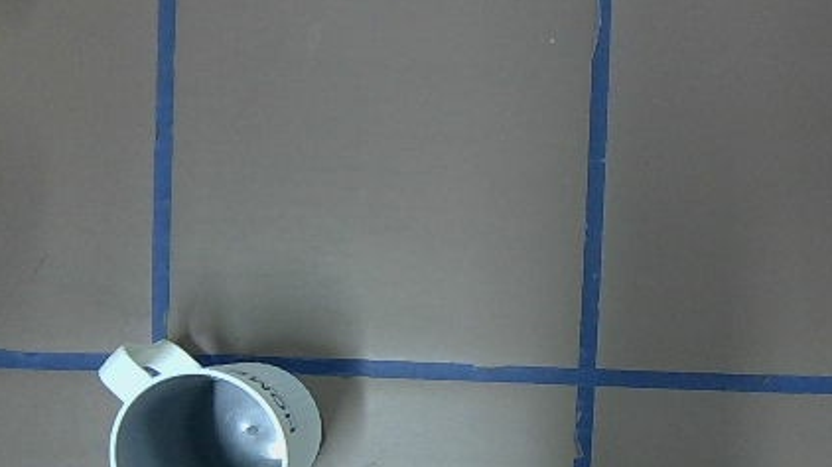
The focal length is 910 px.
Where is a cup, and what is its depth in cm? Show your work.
Position in the image: (208, 440)
Edge pixels: (108, 452), (320, 427)
Apparent size = √((320 - 108)² + (452 - 427)²) = 213 px
Real size ≈ 11.4 cm
Depth = focal length · real size / apparent size = 910 · 11.4 / 213 = 48.7 cm
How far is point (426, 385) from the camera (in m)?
0.524
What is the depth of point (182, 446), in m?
0.503
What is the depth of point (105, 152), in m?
0.516
